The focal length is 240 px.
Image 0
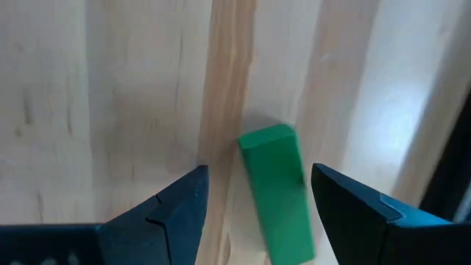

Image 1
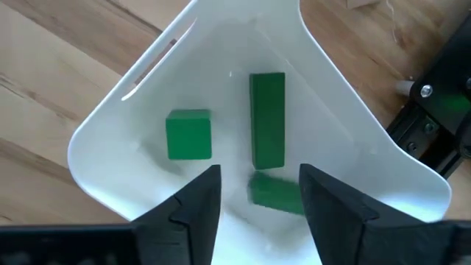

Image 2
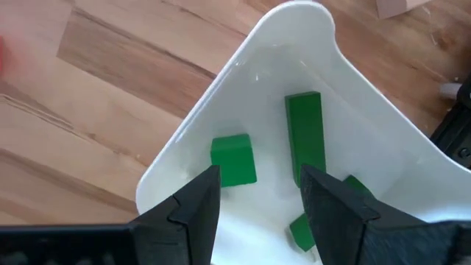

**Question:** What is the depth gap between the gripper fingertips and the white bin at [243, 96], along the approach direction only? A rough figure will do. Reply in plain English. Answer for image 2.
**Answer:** The forward offset of the white bin at [243, 96] from the gripper's fingertips along the gripper's pointing direction is 10 cm.

